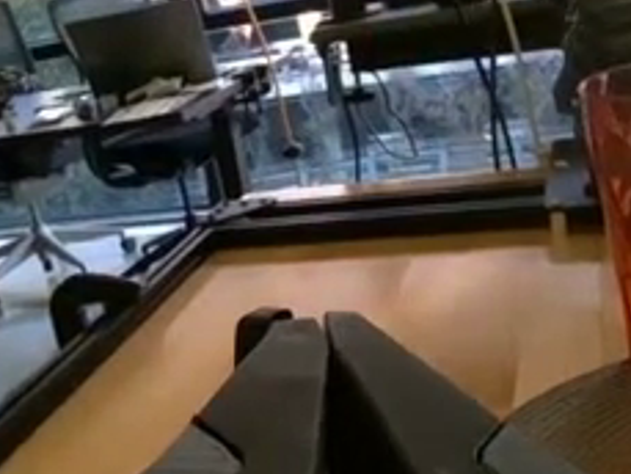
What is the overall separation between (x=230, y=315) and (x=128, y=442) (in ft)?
0.545

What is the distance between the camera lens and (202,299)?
718 millimetres

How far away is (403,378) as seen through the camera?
0.281ft

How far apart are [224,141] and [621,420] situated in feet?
4.834

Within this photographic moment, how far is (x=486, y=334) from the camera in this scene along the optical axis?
57.3 centimetres

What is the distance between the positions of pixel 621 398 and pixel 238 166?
147.5cm

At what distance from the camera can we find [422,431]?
0.248 feet

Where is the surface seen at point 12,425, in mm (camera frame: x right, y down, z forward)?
(-190, 118, 548)

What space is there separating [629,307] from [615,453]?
85 millimetres

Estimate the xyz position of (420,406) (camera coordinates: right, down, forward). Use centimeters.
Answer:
(0.9, 1.5, 8.0)

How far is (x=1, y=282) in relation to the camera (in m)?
2.779

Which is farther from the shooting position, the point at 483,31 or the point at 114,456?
the point at 483,31

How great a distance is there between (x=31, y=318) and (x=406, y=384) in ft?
8.257

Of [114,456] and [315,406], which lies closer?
[315,406]

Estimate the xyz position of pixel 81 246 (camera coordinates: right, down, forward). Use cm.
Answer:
(-76.5, 3.1, 284.8)

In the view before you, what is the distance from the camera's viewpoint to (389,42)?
102.1 centimetres

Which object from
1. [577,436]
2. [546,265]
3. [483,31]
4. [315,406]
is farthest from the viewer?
[483,31]

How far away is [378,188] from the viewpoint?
0.840m

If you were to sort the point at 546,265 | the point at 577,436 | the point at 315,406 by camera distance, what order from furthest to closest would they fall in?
1. the point at 546,265
2. the point at 577,436
3. the point at 315,406

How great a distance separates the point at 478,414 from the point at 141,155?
2132mm

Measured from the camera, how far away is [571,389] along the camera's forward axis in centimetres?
48.4

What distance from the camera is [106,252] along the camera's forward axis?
9.056 ft
